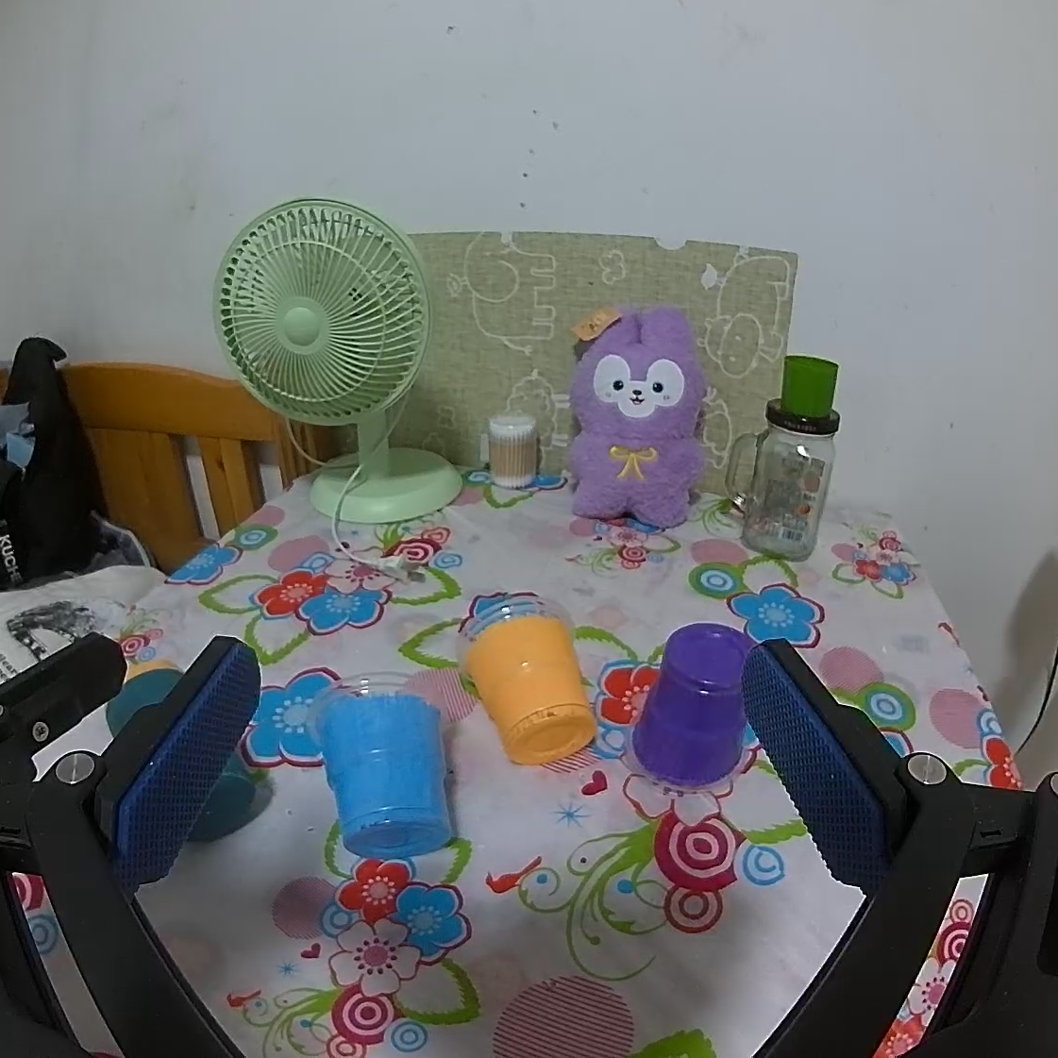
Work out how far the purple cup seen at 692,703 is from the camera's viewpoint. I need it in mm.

272 mm

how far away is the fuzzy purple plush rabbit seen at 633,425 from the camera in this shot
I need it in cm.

55.3 cm

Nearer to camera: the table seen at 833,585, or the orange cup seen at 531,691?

The orange cup

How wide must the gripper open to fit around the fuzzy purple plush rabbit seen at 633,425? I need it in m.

0.129 m

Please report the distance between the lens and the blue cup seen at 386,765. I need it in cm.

24.8 cm

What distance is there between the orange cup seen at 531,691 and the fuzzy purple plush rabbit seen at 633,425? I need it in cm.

32.1 cm

